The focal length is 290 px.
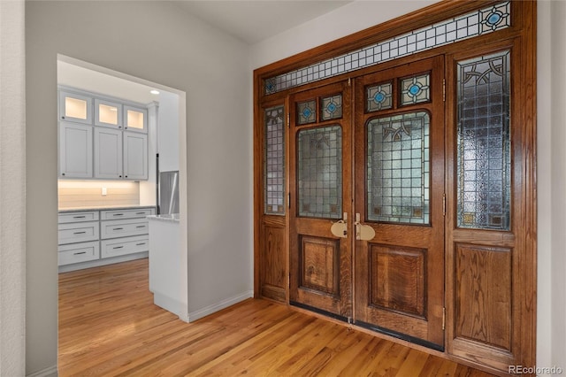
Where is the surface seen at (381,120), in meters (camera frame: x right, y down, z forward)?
(0.87, -0.60, 2.55)

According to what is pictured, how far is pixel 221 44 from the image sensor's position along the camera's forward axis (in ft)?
10.4

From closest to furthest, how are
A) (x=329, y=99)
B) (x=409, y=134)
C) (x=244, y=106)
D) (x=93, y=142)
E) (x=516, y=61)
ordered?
(x=516, y=61), (x=409, y=134), (x=329, y=99), (x=244, y=106), (x=93, y=142)

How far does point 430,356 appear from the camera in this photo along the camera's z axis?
87.9 inches

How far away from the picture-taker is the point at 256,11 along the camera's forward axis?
111 inches

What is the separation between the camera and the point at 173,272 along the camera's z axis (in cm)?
302

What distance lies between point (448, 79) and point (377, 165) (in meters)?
0.85

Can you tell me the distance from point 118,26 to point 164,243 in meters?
2.08

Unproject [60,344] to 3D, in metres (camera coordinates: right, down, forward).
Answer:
(-1.85, 1.30, 2.40)

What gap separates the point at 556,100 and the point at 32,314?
3524mm

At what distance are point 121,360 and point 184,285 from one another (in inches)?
31.4

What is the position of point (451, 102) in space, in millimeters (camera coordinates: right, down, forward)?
(1273, -652, 2184)

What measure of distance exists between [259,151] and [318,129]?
2.64 feet

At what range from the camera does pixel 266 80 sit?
344cm

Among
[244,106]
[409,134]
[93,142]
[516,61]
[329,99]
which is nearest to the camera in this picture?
[516,61]

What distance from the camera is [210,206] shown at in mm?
3051

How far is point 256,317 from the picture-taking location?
2.94 meters

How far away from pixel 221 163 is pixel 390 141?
1.74 metres

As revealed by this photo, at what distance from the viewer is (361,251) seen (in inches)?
104

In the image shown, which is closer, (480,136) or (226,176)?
(480,136)

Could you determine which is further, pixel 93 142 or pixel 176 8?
pixel 93 142

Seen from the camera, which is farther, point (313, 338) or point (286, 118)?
point (286, 118)

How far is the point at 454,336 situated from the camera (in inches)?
85.7
